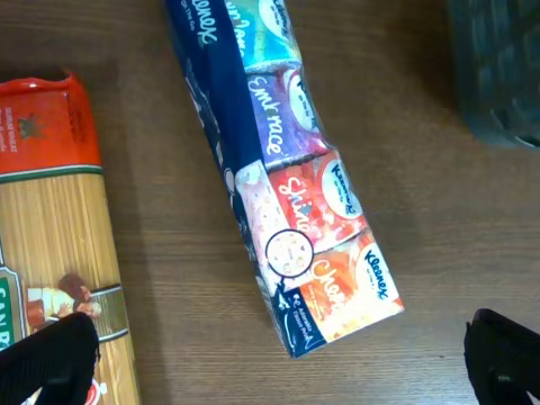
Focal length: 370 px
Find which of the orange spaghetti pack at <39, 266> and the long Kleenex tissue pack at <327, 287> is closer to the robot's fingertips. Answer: the long Kleenex tissue pack
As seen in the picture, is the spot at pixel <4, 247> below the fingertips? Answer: no
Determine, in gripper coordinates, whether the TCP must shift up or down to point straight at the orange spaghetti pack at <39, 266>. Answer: down
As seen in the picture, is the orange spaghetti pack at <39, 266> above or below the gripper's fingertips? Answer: above
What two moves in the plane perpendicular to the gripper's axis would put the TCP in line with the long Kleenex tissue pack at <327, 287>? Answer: 2.2 cm to the right; 6.1 cm down
